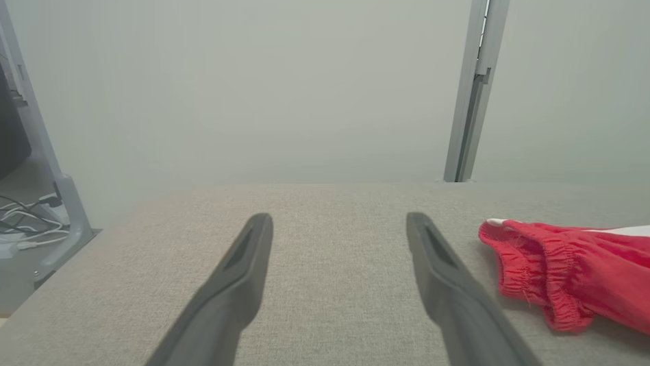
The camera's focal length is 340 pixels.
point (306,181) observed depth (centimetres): 81.1
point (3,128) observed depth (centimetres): 143.3
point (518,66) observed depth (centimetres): 66.9
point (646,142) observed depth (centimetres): 71.3
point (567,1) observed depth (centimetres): 60.5
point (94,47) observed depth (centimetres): 68.6
